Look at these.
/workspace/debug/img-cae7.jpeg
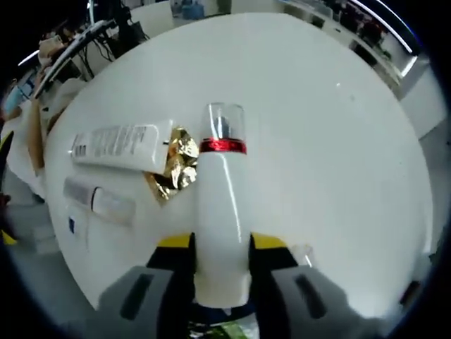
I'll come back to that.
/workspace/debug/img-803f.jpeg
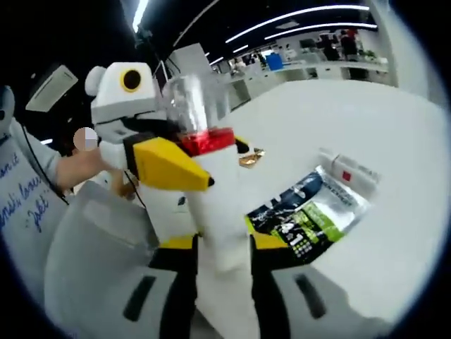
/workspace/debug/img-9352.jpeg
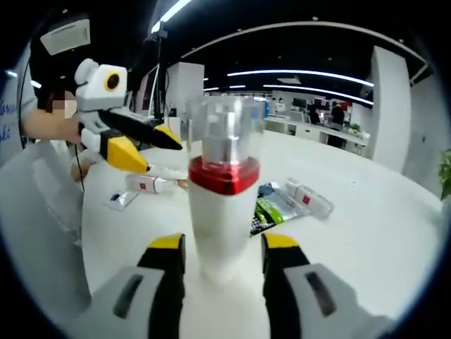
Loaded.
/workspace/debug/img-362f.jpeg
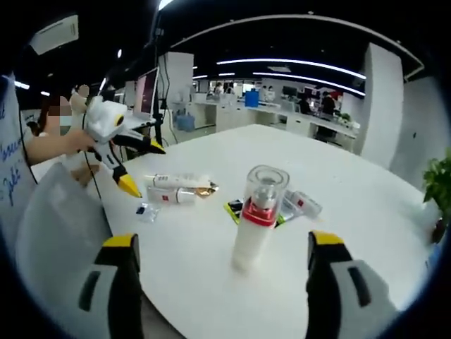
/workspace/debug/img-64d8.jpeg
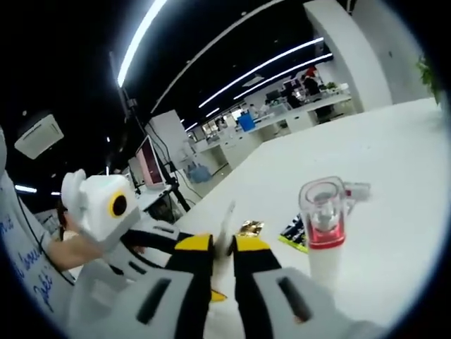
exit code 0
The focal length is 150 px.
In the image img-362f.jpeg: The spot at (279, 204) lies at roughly 13.7cm from the camera.
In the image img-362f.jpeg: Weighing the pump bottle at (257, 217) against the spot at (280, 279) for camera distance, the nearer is the pump bottle at (257, 217).
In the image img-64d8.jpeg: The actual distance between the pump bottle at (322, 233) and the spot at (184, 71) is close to 361.0cm.
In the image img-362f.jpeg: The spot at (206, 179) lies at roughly 40.4cm from the camera.
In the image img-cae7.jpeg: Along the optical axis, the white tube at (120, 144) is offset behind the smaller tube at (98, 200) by 2.1cm.
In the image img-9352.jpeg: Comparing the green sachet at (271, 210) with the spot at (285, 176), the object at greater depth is the spot at (285, 176).
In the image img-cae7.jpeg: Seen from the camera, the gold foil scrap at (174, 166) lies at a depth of 14.0cm.
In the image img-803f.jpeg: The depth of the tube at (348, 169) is 15.7cm.
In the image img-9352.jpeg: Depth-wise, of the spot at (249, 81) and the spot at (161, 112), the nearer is the spot at (161, 112).
